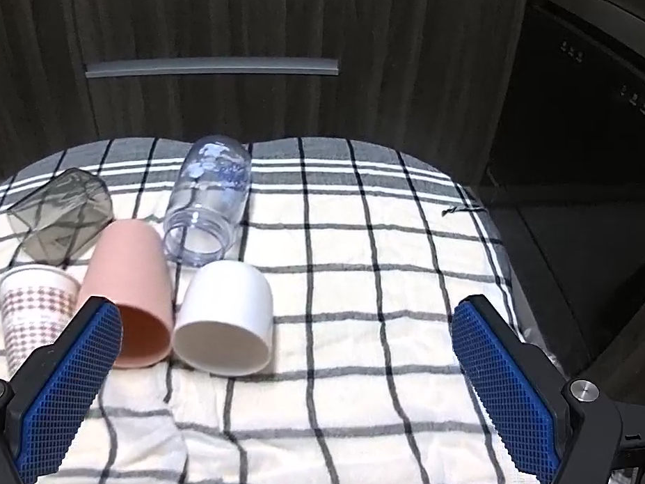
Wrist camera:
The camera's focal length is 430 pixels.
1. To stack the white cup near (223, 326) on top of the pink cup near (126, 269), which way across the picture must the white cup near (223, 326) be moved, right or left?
Left
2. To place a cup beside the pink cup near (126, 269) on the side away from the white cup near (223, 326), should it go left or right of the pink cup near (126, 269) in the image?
Left
